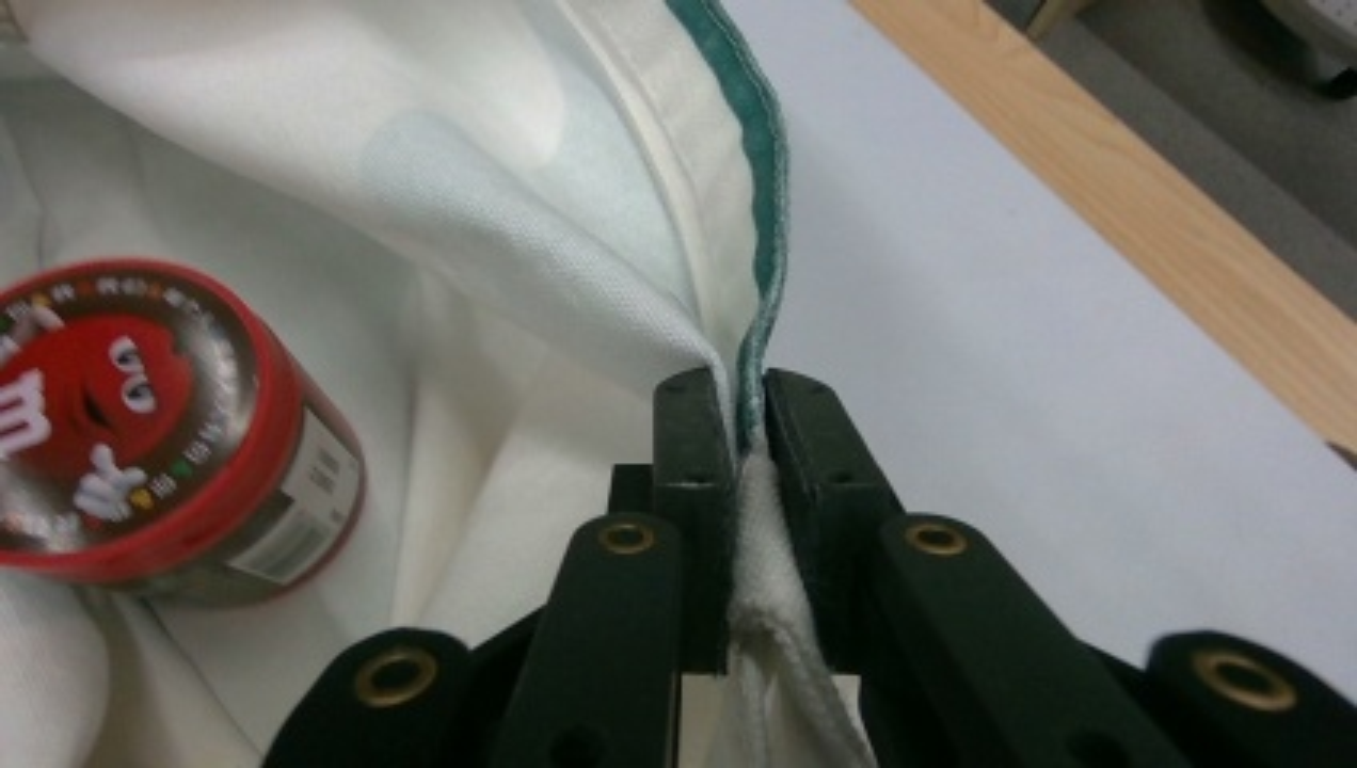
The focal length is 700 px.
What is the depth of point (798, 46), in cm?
30.3
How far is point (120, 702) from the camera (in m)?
0.172
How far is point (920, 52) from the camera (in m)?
0.339
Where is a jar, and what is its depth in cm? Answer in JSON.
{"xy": [187, 475], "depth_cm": 12.9}
